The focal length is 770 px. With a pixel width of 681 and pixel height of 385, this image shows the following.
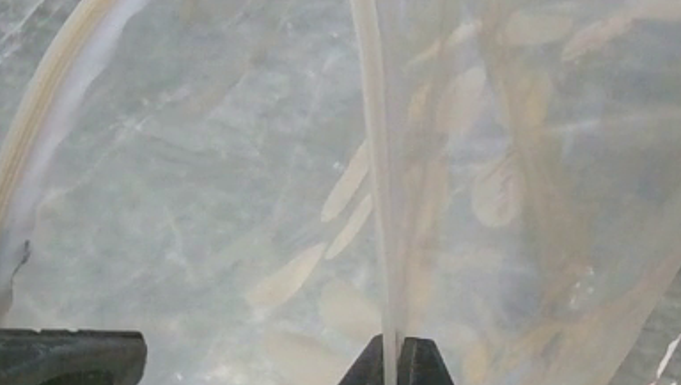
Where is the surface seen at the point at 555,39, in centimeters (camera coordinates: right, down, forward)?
(10.7, -7.5, 37.6)

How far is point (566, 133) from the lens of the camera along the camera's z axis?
369mm

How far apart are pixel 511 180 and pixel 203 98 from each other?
7.20 inches

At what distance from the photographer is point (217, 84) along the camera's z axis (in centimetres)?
44.7

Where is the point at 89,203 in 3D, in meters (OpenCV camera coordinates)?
(-0.145, 0.007, 0.470)

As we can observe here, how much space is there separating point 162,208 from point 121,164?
0.04 m

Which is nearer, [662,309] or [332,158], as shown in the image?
[662,309]

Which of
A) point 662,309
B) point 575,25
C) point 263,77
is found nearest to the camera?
point 662,309

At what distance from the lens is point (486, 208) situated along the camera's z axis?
0.37 meters

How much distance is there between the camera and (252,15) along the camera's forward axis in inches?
17.43

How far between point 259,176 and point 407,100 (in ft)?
0.31

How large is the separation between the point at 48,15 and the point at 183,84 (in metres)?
0.10

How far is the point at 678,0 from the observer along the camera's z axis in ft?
1.17

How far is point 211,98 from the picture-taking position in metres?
0.45

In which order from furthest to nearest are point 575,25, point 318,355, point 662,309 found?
point 318,355
point 575,25
point 662,309

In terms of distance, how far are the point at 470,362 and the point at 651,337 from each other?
0.09 m

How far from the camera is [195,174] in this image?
0.45 metres

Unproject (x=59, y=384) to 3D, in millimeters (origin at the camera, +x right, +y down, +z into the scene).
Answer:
(-48, 33, 136)

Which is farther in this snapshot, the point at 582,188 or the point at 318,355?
the point at 318,355

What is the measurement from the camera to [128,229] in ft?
1.50

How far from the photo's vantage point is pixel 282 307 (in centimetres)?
41.9

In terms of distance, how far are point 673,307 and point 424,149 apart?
144mm
